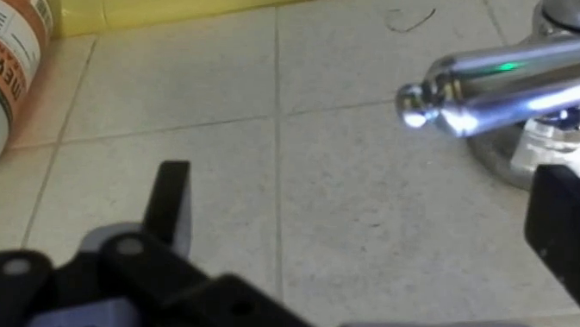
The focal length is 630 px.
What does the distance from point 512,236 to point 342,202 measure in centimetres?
6.3

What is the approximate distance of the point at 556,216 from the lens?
153 mm

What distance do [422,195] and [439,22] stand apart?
0.112 metres

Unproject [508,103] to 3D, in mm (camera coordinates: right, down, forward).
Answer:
(50, -14, 150)

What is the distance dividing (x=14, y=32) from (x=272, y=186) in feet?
0.492

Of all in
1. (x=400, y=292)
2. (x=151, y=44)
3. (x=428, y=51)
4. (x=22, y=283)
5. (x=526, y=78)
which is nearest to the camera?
(x=22, y=283)

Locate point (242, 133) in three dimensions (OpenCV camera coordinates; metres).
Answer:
(-0.022, -0.014, 0.290)

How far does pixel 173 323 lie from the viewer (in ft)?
0.308

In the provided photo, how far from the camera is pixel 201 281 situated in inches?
3.87

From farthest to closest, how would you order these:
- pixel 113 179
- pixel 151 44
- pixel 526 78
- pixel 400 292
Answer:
pixel 151 44 > pixel 113 179 > pixel 400 292 > pixel 526 78

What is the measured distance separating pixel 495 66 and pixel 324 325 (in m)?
0.113

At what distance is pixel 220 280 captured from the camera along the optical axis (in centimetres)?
9.8

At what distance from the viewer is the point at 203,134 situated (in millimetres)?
293

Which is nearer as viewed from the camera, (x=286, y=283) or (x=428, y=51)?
(x=286, y=283)

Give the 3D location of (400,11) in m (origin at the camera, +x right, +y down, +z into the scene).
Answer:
(0.058, -0.080, 0.334)

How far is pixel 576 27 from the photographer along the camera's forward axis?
209mm

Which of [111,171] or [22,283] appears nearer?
[22,283]

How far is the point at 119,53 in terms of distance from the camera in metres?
0.347

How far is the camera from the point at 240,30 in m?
0.345

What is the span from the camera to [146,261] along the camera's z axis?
0.110 metres

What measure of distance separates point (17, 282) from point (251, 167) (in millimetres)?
178

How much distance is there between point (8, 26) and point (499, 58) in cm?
23.7

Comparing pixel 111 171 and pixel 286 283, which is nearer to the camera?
pixel 286 283
